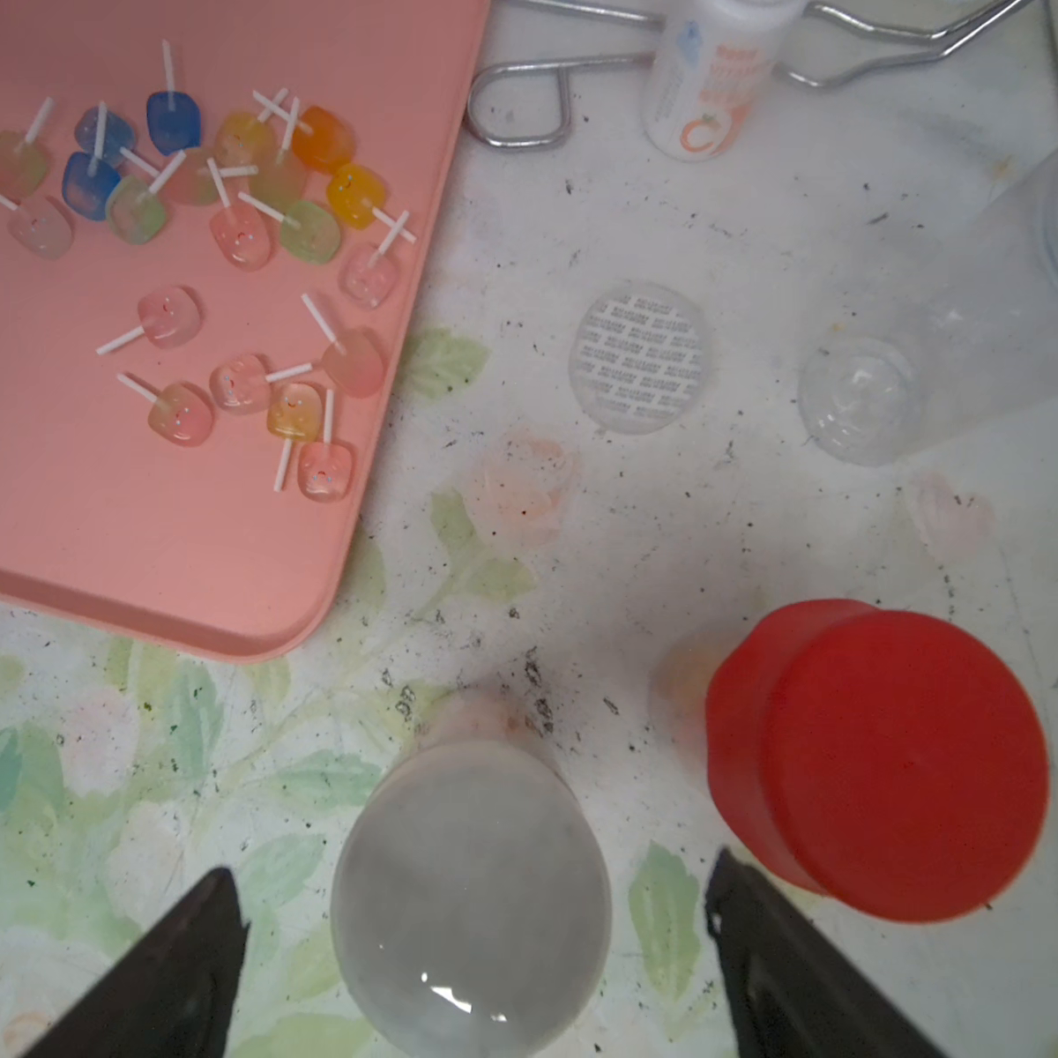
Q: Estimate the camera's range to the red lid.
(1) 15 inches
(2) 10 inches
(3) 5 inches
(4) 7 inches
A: 3
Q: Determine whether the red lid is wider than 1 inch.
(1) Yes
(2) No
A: 1
